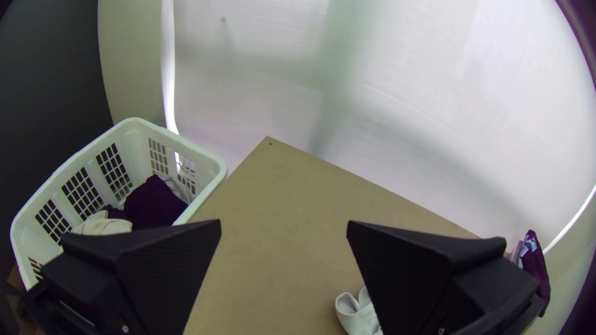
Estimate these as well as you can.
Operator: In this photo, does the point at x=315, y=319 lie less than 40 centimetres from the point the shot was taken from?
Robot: yes
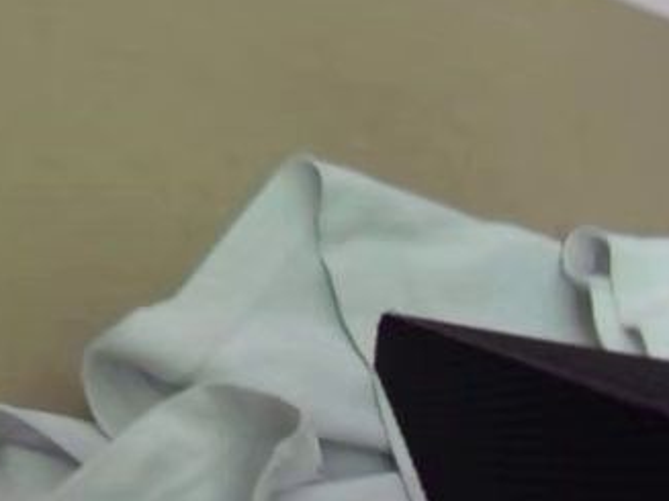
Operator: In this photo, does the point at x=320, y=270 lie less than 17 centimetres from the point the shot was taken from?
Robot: no
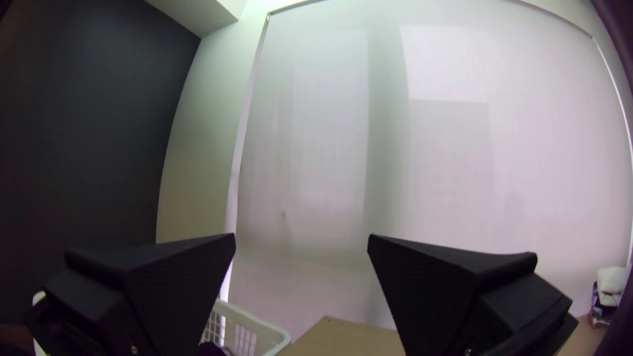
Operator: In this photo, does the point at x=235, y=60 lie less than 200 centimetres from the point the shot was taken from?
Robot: yes
